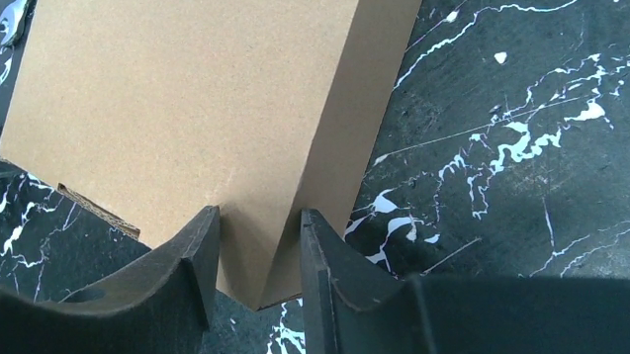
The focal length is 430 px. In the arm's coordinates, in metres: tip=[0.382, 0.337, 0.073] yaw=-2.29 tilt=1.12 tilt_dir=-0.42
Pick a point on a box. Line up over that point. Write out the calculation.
Box: at (219, 34)
Going straight down, the gripper lands at: (260, 217)
Offset right in the image: about -0.012 m
Offset up in the image: about 0.067 m
Image right, in the arm's axes = (cos(yaw), sin(yaw)) = (cos(-2.29), sin(-2.29)) = (-0.659, -0.752)
Image up, in the arm's axes = (-sin(yaw), cos(yaw)) = (0.752, -0.659)
Move = offset right * image right + offset up * image up = -0.012 * (-0.659, -0.752) + 0.067 * (0.752, -0.659) = (0.058, -0.035) m
Target = tip + move = (0.382, 0.337) + (0.058, -0.035) = (0.440, 0.302) m
Distance to move = sqrt(0.058^2 + (-0.035)^2) = 0.068 m
Already lined up (within 0.02 m)? 0.068 >= 0.02, so no
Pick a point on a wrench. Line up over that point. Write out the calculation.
Wrench: at (9, 24)
Going straight down, the gripper lands at: (260, 217)
Offset right in the image: about -0.286 m
Offset up in the image: about 0.172 m
Image right, in the arm's axes = (cos(yaw), sin(yaw)) = (cos(-2.29), sin(-2.29)) = (-0.659, -0.752)
Image up, in the arm's axes = (-sin(yaw), cos(yaw)) = (0.752, -0.659)
Move = offset right * image right + offset up * image up = -0.286 * (-0.659, -0.752) + 0.172 * (0.752, -0.659) = (0.318, 0.102) m
Target = tip + move = (0.382, 0.337) + (0.318, 0.102) = (0.700, 0.439) m
Distance to move = sqrt(0.318^2 + 0.102^2) = 0.334 m
Already lined up (within 0.02 m)? 0.334 >= 0.02, so no
